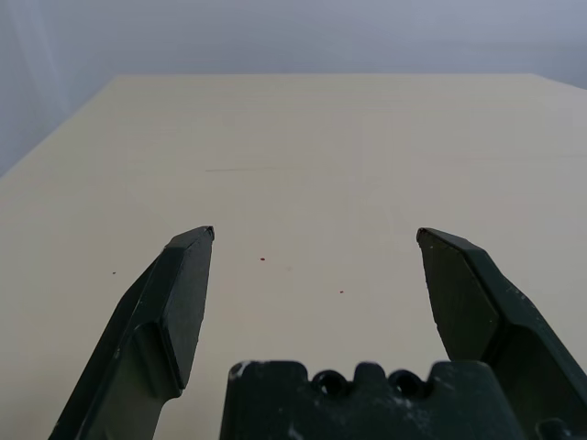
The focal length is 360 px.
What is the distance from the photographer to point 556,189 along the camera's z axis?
42.0 cm

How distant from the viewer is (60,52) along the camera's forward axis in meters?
0.801

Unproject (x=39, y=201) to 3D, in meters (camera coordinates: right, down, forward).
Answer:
(-0.258, -0.021, 0.366)

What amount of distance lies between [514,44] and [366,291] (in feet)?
2.803

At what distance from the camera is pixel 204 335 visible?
0.230 m

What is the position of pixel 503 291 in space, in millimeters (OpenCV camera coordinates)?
(51, 17, 87)

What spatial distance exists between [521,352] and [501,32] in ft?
3.153

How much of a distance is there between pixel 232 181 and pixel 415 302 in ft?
0.806

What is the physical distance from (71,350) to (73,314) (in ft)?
0.102

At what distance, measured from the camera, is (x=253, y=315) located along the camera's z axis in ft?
0.808

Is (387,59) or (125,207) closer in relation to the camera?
(125,207)

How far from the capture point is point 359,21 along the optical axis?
2.572 ft

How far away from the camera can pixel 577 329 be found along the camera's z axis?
0.242 metres

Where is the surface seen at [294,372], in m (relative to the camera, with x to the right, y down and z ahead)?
(0.000, 0.026, 0.062)

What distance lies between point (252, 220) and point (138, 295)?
266mm

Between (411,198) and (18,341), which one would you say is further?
(411,198)

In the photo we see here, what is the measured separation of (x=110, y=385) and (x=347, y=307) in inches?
8.16

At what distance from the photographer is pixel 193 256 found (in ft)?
0.338

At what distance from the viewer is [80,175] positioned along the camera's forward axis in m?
0.418

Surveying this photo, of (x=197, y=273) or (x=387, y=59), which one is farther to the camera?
(x=387, y=59)

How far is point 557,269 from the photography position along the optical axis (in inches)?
11.63

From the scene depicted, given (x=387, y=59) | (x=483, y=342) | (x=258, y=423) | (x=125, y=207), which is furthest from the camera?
(x=387, y=59)

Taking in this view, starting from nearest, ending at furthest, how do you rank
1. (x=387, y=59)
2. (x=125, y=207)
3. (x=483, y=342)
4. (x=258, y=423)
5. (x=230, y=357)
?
(x=258, y=423) < (x=483, y=342) < (x=230, y=357) < (x=125, y=207) < (x=387, y=59)
